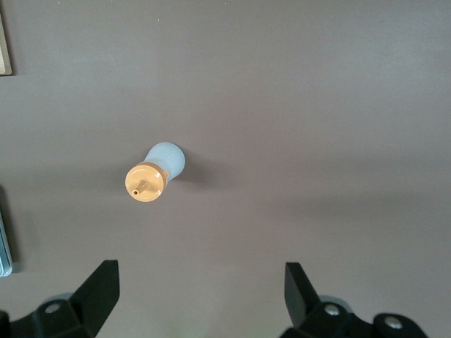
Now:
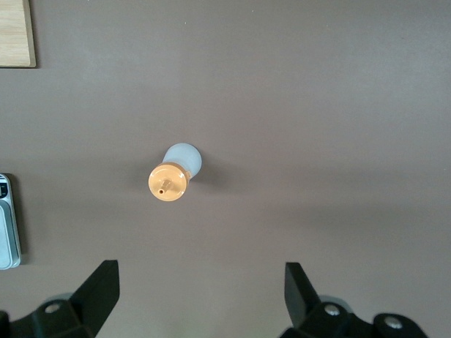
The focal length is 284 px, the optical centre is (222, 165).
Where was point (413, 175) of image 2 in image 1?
[401, 161]
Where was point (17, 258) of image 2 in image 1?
[9, 267]
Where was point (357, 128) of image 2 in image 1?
[341, 116]
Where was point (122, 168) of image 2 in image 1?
[106, 171]
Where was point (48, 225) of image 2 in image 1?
[37, 232]
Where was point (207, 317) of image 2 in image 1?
[202, 316]
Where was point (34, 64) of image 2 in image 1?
[9, 72]
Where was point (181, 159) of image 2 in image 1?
[161, 158]
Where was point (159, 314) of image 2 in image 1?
[154, 314]
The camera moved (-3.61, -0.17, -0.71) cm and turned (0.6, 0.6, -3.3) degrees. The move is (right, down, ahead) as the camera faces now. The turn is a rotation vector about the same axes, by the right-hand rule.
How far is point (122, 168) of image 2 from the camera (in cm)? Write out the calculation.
In image 1: (106, 171)
Lens distortion: small
Corrected for the turn = (106, 171) rotated by (-0.6, -0.6, 3.3) degrees = (102, 167)
Shift in x = 102 - 122 = -20 px
Pixels from centre = 102 - 222 = -120 px
Depth = (focal length * move right - pixels from centre * move ahead) / shift = (284 * (-3.61) - (-120) * (-0.71)) / (-20) = (-1025.24 - 85.2) / (-20) = -1110.44 / (-20) = 55.5 cm
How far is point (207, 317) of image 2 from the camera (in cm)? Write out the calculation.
In image 1: (202, 316)
Lens distortion: small
Corrected for the turn = (202, 316) rotated by (-0.6, -0.6, 3.3) degrees = (190, 318)
Shift in x = 190 - 207 = -17 px
Pixels from centre = 190 - 222 = -32 px
Depth = (focal length * move right - pixels from centre * move ahead) / shift = (284 * (-3.61) - (-32) * (-0.71)) / (-17) = (-1025.24 - 22.72) / (-17) = -1047.96 / (-17) = 61.6 cm
